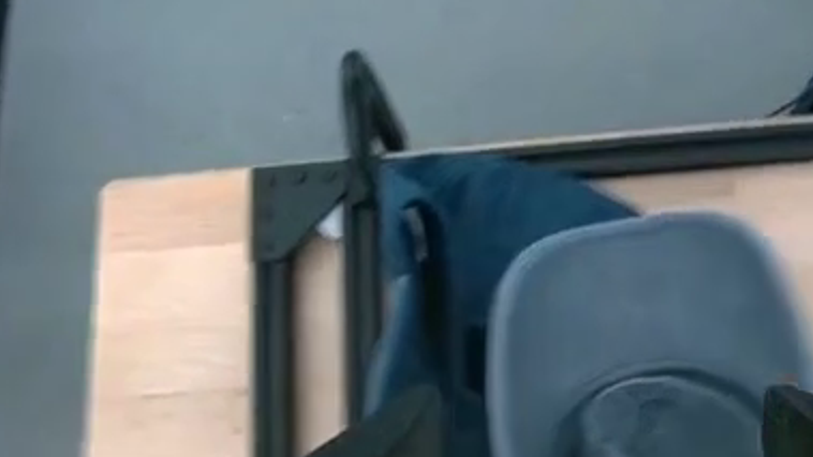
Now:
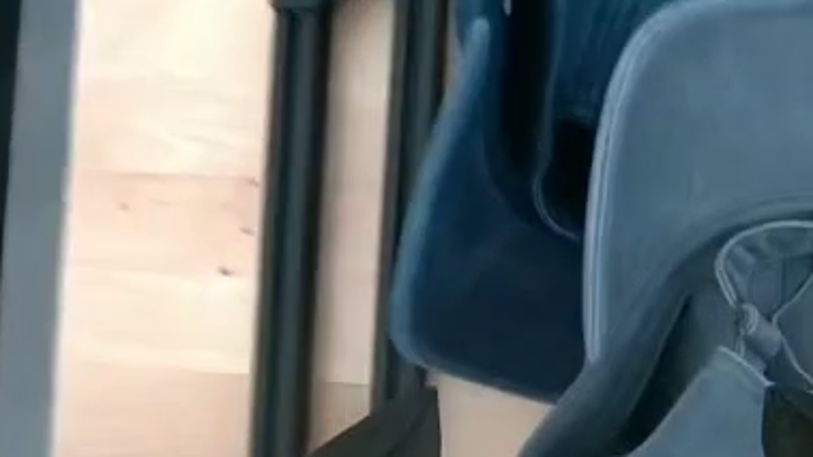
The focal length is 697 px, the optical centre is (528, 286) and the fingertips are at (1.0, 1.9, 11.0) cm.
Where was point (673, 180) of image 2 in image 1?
[551, 360]
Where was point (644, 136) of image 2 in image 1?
[527, 332]
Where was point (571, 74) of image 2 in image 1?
[469, 295]
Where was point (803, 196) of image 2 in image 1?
[639, 361]
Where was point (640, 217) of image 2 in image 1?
[530, 388]
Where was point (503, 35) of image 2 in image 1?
[418, 277]
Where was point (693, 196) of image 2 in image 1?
[566, 369]
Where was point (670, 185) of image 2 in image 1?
[549, 363]
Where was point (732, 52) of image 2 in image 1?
[580, 270]
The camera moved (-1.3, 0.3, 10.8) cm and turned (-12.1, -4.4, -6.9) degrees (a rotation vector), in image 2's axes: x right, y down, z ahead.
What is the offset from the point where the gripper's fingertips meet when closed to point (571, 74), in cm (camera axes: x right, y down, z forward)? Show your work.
Same point in image 1: (469, 295)
Lens distortion: small
With the camera's turn undone = (469, 295) rotated by (12.1, 4.4, 6.9) degrees = (530, 142)
Shift in y = 142 − 74 = 68 px
Pixels from centre = 142 − 286 = -144 px
Depth = (focal length × move down − pixels from centre × move ahead) / shift = (697 × 0.3 − (-144) × 10.8) / 68 = (209.1 − (-1555.2)) / 68 = 1764.3 / 68 = 25.9 cm
Right of the camera = (x − centre x) × depth / focal length = (571 − 528) × 25.9 / 697 = 1.6 cm
Down from the camera = (y − centre y) × depth / focal length = (74 − 286) × 25.9 / 697 = -7.9 cm
From the fingertips = (right, down, depth) − fingertips = (1.6, -7.9, 25.9) − (1.0, 1.9, 11.0) = (0.6, -9.8, 14.9) cm
Between the fingers? no
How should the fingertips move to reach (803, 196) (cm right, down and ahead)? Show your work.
Same point in image 1: (639, 361)
Lens distortion: small
With the camera's turn undone = (639, 361) rotated by (12.1, 4.4, 6.9) degrees = (693, 230)
Shift in x = 693 − 803 = -110 px
Pixels from centre = 693 − 528 = 165 px
Depth = (focal length × move right − pixels from centre × move ahead) / shift = (697 × (-1.3) − 165 × 10.8) / (-110) = (-906.1 − 1782) / (-110) = -2688.1 / (-110) = 24.4 cm
Right of the camera = (x − centre x) × depth / focal length = (803 − 528) × 24.4 / 697 = 9.6 cm
Down from the camera = (y − centre y) × depth / focal length = (196 − 286) × 24.4 / 697 = -3.2 cm
From the fingertips = (right, down, depth) − fingertips = (9.6, -3.2, 24.4) − (1.0, 1.9, 11.0) = (8.6, -5.1, 13.4) cm
Between the fingers? no
